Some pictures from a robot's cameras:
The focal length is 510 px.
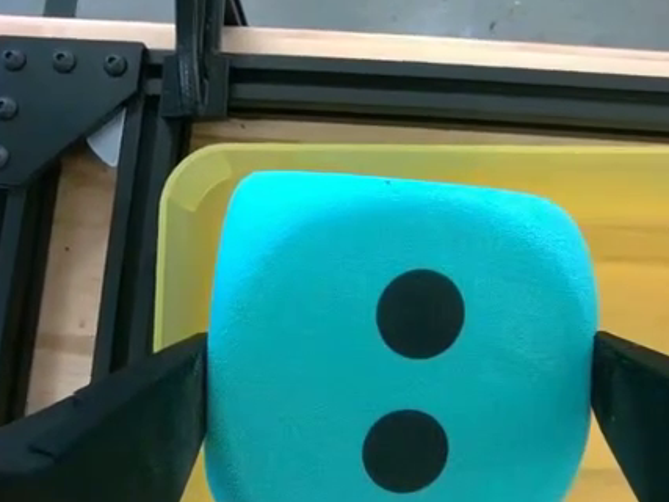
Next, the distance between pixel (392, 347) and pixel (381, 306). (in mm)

8 millimetres

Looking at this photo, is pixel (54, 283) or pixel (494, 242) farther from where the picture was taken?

pixel (54, 283)

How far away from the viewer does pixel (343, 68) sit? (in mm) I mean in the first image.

199 millimetres

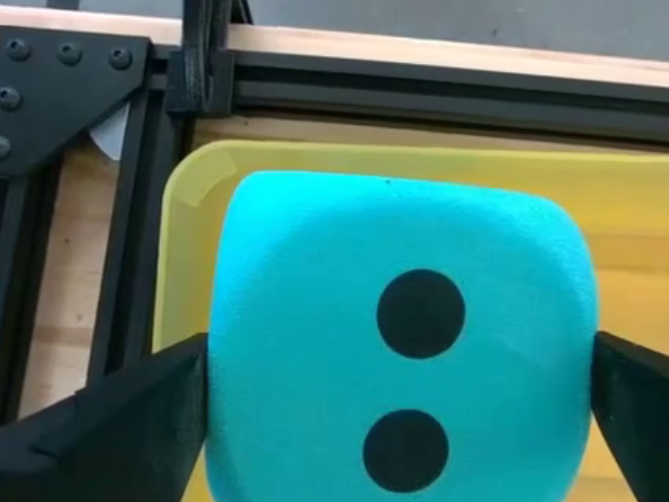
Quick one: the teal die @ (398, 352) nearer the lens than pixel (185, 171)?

yes

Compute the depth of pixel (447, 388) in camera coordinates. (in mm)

96 millimetres

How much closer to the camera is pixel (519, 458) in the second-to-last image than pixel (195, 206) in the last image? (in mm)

66 millimetres

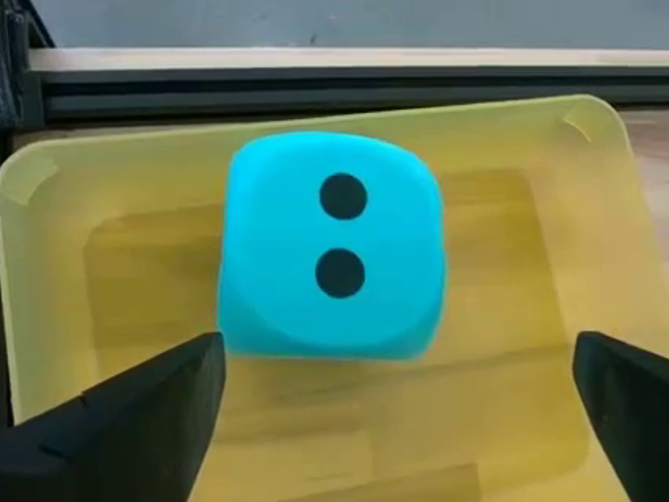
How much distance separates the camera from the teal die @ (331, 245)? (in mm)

172 millimetres

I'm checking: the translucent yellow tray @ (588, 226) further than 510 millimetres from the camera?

no

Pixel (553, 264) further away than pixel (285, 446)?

yes

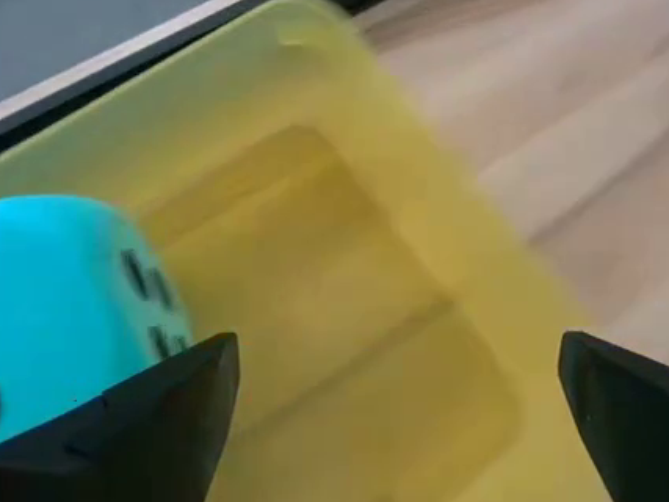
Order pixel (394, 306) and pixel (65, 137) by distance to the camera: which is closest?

pixel (65, 137)

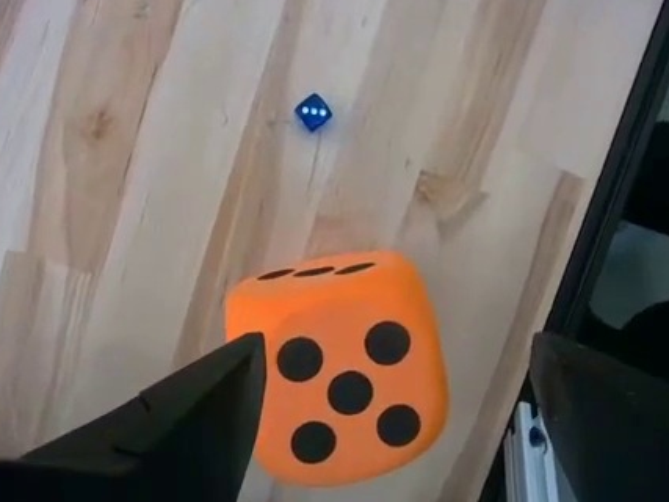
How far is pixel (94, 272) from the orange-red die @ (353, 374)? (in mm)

143 millimetres

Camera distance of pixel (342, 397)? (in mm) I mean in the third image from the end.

242 millimetres

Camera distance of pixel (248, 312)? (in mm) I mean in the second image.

96 millimetres

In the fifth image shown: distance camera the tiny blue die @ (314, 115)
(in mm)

239 millimetres

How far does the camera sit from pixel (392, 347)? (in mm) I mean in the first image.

99 millimetres

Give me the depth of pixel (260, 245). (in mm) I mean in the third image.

168 millimetres

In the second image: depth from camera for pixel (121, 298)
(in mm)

193 millimetres

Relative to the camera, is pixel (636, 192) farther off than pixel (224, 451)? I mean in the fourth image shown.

yes

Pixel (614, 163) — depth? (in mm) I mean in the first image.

151 millimetres

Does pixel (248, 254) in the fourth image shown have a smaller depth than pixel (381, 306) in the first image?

no

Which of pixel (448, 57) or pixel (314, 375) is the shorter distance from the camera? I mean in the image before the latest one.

pixel (314, 375)

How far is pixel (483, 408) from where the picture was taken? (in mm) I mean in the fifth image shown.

280 millimetres

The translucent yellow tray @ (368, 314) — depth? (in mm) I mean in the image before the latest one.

210 millimetres

